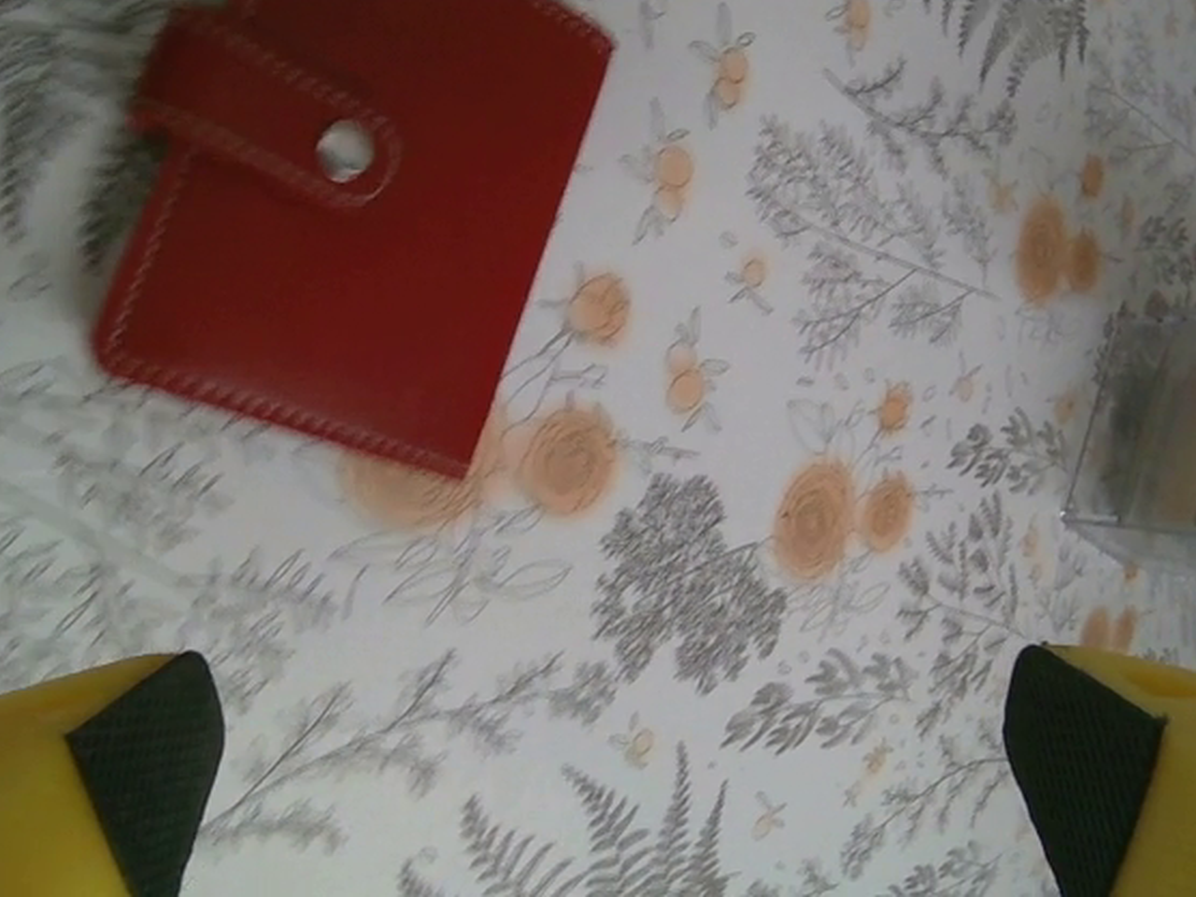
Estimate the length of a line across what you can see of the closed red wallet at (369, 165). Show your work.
True span ≈ 8.1 cm
Opposite edges: (140, 86), (549, 228)
Span in the image = sqrt((549 - 140)^2 + (228 - 86)^2) = 433 px
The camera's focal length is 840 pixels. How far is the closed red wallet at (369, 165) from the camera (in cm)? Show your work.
Depth = focal length * true span / span in the image = 840 * 8.1 / 433 = 15.7 cm
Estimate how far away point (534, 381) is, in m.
0.206
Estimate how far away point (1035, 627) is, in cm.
39.2
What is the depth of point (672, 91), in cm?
22.3
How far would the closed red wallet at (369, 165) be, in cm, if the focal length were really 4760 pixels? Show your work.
Depth = focal length * true span / span in the image = 4760 * 8.1 / 433 = 89.0 cm
